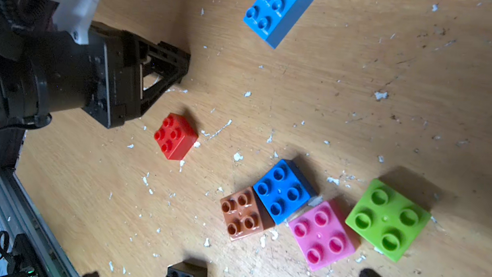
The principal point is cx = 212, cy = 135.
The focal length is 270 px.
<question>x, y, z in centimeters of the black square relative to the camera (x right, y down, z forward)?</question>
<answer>(-3.0, 11.4, 22.8)</answer>
